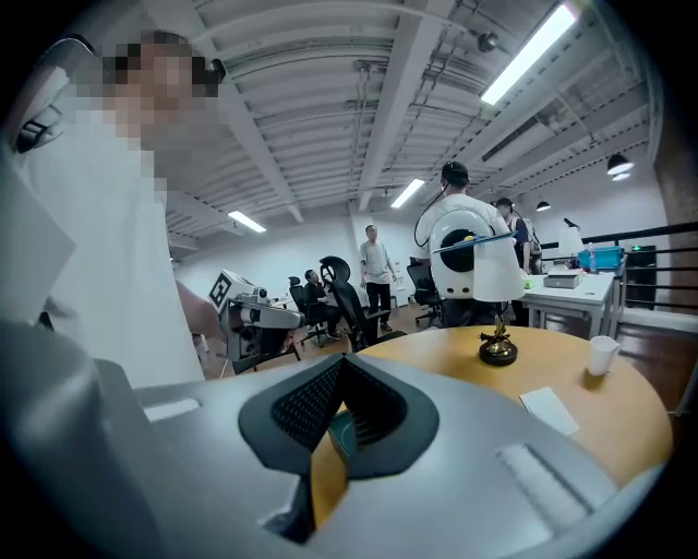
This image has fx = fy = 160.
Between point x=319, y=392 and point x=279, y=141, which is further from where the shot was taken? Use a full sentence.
Between point x=279, y=141 and point x=319, y=392, the more distant from the lens is point x=279, y=141.
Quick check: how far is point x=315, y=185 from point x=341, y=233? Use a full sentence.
distance from point x=315, y=185 to point x=341, y=233 is roughly 4.5 ft
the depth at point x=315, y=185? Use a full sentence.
Looking through the camera, point x=315, y=185 is about 9.9 ft away.
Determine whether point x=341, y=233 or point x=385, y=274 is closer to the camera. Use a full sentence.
Point x=341, y=233 and point x=385, y=274 differ in depth, and the closer of them is point x=385, y=274.
